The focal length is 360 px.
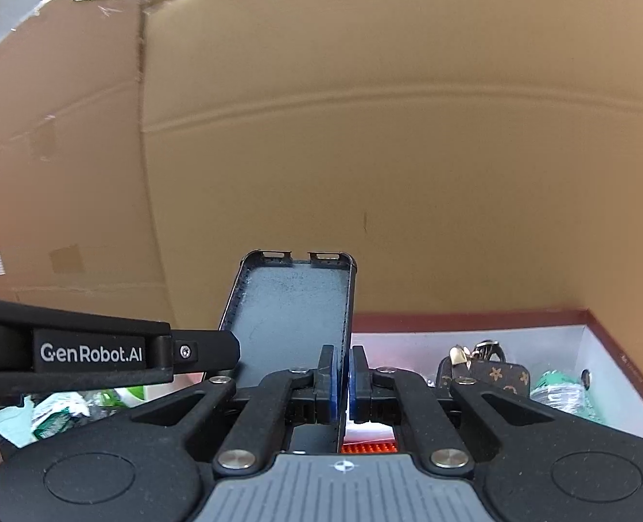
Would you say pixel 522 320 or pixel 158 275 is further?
pixel 158 275

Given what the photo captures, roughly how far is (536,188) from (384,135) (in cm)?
12.9

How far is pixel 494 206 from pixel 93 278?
435 mm

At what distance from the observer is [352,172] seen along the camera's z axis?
27.9 centimetres

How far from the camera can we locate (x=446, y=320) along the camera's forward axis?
0.961 feet

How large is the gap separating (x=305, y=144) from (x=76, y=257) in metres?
0.32

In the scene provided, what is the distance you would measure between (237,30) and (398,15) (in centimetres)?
13.7

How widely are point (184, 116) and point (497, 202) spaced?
0.920ft

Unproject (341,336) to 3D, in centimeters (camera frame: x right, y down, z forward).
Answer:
(0.9, 3.6, 16.7)

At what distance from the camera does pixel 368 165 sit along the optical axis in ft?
0.90

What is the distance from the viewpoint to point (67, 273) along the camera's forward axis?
0.39 meters

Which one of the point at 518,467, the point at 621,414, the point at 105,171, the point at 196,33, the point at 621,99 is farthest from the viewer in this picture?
the point at 105,171

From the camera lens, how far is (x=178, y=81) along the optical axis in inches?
11.34

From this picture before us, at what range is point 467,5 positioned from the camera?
0.22 m

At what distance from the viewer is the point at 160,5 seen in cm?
27.1

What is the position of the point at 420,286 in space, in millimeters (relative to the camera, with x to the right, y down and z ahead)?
(83, 21, 294)

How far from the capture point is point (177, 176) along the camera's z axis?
0.32m

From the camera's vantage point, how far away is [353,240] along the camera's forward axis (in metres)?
0.29

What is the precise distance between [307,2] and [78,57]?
275 mm

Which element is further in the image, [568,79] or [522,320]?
[522,320]

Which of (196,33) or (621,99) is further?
(196,33)

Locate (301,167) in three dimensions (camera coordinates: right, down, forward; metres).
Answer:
(-0.017, -0.076, 0.286)

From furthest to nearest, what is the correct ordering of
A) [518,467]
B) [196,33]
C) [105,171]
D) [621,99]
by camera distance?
[105,171] > [196,33] > [621,99] > [518,467]
